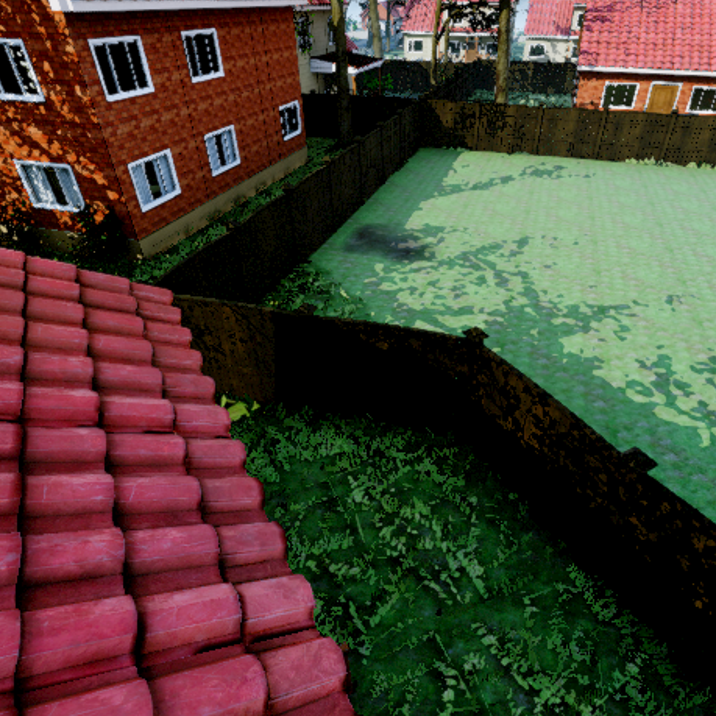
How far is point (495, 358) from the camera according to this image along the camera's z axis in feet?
25.5

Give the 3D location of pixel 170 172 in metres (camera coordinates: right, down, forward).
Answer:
(-6.05, -6.06, 17.68)

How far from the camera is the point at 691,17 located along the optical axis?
96.3 feet

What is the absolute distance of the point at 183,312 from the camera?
1010cm

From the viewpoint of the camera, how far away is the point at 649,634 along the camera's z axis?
20.4 ft

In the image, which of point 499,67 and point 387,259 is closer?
point 387,259

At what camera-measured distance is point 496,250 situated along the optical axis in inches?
673

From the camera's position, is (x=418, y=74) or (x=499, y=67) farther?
(x=418, y=74)

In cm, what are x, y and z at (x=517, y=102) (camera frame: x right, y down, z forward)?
(1359, -2139, 4211)

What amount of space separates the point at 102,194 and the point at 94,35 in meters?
4.01

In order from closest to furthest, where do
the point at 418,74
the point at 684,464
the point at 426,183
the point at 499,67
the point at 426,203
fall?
the point at 684,464
the point at 426,203
the point at 426,183
the point at 499,67
the point at 418,74

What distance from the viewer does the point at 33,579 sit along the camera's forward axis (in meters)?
2.74

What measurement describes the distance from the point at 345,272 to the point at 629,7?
29.6m

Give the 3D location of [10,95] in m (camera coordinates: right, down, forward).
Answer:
(-9.38, -7.10, 15.26)

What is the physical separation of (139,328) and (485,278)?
38.7ft

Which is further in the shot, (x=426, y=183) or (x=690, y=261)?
(x=426, y=183)

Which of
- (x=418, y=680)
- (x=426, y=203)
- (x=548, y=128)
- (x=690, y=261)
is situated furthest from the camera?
(x=548, y=128)

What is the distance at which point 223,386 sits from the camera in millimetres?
10920

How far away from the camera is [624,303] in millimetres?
13748

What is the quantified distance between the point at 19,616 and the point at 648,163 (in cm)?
3087

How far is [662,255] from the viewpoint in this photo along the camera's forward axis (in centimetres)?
1634

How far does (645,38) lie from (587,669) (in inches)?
1411

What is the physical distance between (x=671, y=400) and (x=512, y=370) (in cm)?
542
